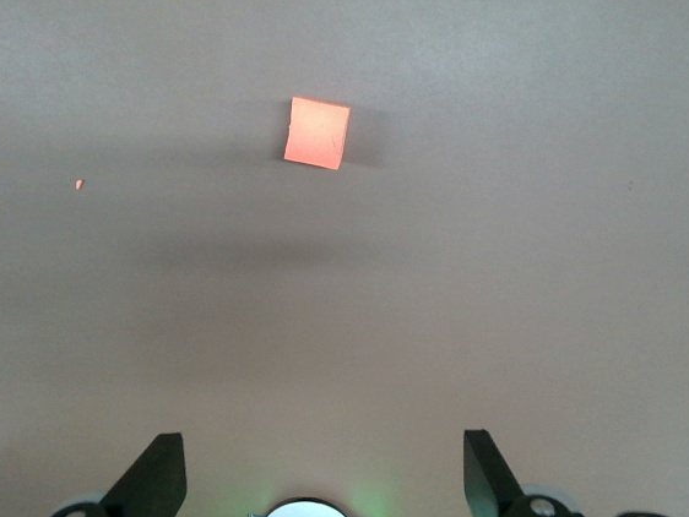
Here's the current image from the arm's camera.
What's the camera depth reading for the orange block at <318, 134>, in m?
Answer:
0.48 m
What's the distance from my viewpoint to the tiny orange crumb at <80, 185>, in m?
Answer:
0.58 m
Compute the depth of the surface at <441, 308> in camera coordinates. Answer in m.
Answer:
0.61 m
